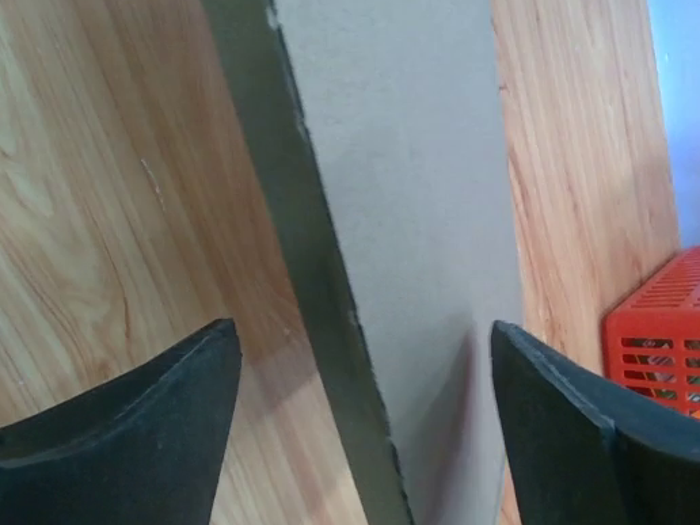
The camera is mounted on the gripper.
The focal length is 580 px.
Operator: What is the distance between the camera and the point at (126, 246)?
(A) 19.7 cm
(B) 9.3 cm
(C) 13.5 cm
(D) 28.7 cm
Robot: (A) 19.7 cm
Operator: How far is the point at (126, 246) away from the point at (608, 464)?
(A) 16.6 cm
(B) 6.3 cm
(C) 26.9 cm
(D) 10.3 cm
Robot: (A) 16.6 cm
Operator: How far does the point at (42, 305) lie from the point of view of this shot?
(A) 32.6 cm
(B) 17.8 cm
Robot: (B) 17.8 cm
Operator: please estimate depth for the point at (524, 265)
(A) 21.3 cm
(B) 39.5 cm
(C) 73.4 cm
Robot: (B) 39.5 cm
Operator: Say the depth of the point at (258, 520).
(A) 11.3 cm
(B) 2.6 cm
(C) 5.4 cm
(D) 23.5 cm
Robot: (D) 23.5 cm
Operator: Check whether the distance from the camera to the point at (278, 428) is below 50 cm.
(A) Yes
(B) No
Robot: (A) Yes
